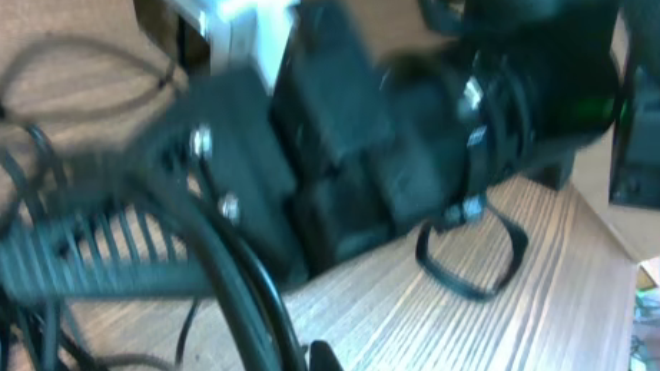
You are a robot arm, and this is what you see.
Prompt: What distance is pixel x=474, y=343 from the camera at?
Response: 42.7 cm.

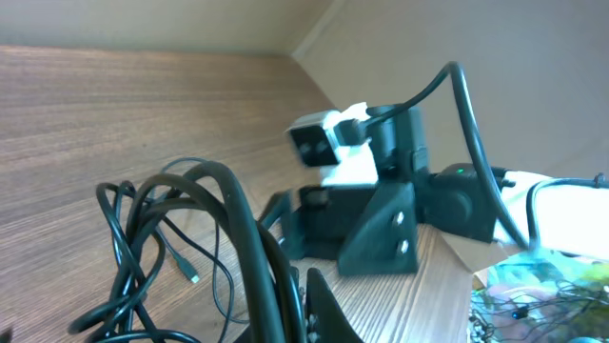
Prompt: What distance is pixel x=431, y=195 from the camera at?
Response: 26.5 cm.

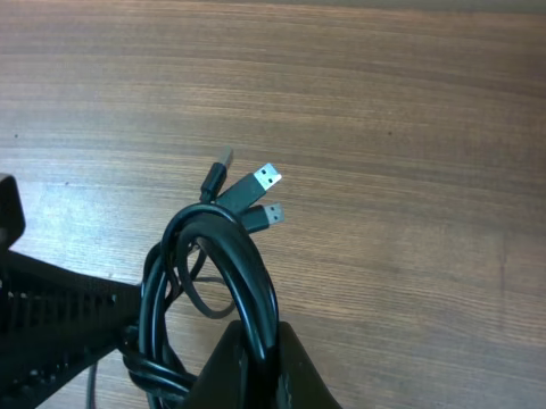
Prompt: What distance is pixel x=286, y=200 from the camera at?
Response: 38.3 cm.

